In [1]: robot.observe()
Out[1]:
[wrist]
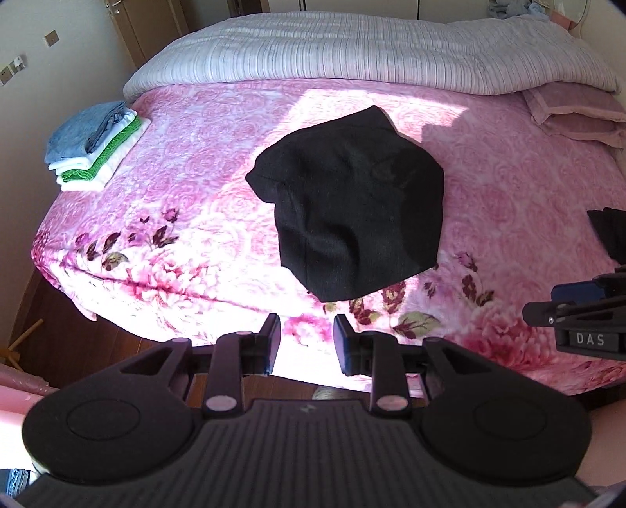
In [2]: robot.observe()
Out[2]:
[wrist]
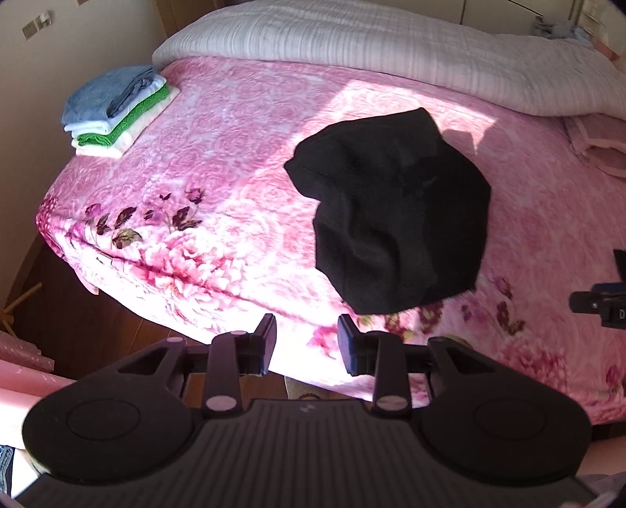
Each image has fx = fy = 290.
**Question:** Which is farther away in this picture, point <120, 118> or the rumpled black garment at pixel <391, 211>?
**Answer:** Point <120, 118>.

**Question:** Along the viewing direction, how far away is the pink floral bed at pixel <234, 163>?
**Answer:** Approximately 605 mm.

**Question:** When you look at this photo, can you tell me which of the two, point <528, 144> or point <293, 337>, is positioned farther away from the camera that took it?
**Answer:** Point <528, 144>.

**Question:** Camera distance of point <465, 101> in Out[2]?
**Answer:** Approximately 707 mm.

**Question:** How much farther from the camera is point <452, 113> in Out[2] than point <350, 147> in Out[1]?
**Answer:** 133 mm.

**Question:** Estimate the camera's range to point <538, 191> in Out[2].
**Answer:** Approximately 541 mm.

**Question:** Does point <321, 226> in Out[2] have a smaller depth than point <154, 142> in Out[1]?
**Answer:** Yes.

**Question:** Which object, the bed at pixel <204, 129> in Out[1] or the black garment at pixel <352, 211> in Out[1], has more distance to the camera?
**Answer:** The bed.

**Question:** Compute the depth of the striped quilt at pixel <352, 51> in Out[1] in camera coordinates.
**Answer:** Approximately 775 mm.

